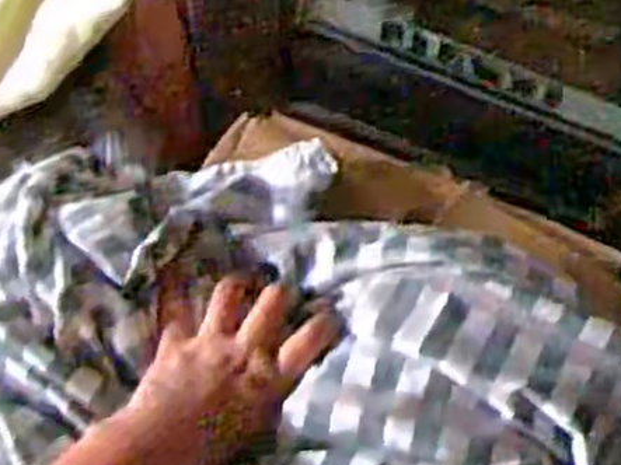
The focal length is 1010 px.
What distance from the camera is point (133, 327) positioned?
585mm

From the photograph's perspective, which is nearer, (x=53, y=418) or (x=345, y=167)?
(x=53, y=418)

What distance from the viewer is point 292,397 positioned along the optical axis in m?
0.549

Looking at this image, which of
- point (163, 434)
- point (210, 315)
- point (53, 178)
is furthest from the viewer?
point (53, 178)

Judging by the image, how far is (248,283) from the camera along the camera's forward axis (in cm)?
59.6

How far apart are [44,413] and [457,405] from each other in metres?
0.227

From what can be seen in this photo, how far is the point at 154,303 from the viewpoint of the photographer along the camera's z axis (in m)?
0.590

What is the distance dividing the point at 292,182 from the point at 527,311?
19.2cm

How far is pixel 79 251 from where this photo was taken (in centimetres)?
59.0

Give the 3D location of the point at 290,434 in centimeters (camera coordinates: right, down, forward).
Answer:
(-1.0, 10.8, 53.2)

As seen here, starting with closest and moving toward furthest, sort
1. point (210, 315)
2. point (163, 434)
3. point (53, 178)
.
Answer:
1. point (163, 434)
2. point (210, 315)
3. point (53, 178)

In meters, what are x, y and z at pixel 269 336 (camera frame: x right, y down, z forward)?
(-0.023, 0.059, 0.568)

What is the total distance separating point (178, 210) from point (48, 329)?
0.115m

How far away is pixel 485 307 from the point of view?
1.828ft

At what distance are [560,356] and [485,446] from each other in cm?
7.1

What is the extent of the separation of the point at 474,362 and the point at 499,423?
36mm

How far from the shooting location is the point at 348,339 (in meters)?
0.561

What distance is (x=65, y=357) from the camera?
22.48 inches

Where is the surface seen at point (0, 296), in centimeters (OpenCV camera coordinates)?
(-17.8, 3.7, 58.4)

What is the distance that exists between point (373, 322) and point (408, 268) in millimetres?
41

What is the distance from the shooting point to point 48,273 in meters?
0.585
